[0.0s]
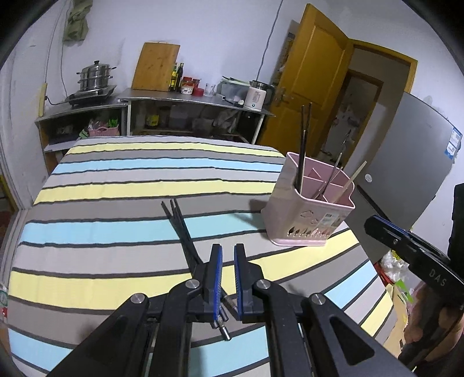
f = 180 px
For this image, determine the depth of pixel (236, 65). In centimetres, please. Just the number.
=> 129.8
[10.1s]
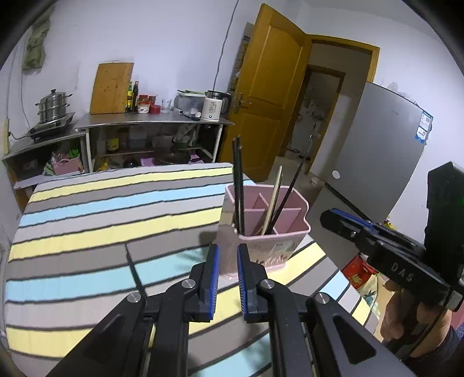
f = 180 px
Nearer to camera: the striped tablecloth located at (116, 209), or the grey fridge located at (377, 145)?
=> striped tablecloth
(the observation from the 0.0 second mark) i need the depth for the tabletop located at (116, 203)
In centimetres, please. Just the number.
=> 28.0
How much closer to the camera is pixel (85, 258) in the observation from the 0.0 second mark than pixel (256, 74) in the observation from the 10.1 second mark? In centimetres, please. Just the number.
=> 106.4
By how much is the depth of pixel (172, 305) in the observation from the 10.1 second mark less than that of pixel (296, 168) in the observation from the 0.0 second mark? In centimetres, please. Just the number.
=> 19.3
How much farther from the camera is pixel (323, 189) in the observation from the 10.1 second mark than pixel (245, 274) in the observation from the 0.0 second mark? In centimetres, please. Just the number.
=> 101.3
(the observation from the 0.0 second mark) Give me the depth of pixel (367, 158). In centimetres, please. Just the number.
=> 215.8
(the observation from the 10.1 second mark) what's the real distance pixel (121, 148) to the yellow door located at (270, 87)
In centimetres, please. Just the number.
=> 144.8
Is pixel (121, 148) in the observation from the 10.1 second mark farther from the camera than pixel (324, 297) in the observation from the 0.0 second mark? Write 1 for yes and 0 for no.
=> 1
